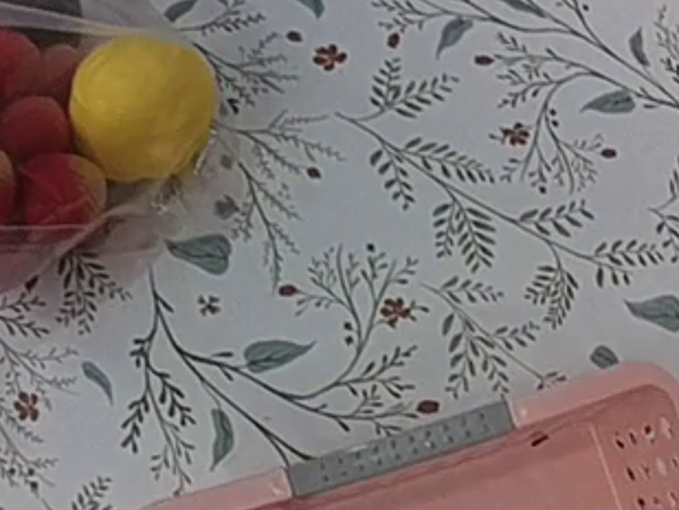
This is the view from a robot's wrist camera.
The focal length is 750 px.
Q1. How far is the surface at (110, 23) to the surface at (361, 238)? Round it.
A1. around 17 centimeters

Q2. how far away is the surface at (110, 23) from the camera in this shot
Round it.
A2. around 35 centimeters

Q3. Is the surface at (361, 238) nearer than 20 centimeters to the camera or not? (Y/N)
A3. N

